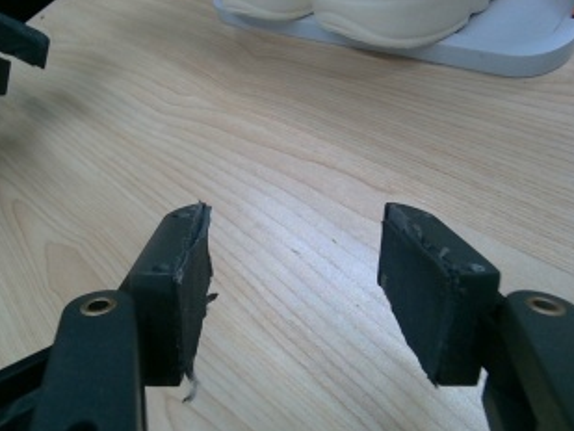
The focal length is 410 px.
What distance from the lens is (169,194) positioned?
0.223 m

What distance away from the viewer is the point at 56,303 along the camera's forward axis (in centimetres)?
20.2

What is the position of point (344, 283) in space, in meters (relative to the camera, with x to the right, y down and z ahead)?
(0.023, 0.028, 0.167)

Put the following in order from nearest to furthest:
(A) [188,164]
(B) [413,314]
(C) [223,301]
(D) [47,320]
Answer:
(B) [413,314] < (C) [223,301] < (D) [47,320] < (A) [188,164]

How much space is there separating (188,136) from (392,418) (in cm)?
18.6

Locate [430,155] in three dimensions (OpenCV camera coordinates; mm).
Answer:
(65, -28, 190)

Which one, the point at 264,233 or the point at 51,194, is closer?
the point at 264,233

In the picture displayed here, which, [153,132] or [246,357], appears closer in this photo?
[246,357]

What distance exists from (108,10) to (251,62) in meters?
0.214

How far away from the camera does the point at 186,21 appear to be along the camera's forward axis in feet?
1.069

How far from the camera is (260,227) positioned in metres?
0.193

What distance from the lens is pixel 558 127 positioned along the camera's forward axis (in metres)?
0.180

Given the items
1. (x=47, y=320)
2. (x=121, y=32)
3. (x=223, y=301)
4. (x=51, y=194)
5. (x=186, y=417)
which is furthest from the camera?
(x=121, y=32)

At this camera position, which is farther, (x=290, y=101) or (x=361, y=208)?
(x=290, y=101)

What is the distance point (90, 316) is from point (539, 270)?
150mm

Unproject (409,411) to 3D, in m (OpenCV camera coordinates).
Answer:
(0.041, 0.065, 0.137)

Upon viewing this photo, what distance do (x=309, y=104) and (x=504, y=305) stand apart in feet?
0.588

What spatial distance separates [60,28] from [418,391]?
0.451 metres

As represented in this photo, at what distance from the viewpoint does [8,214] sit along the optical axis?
25.5 centimetres

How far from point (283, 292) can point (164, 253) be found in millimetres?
102

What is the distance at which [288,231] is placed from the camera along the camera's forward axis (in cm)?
18.8

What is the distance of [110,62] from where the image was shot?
0.326 m

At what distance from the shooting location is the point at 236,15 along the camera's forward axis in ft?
0.957
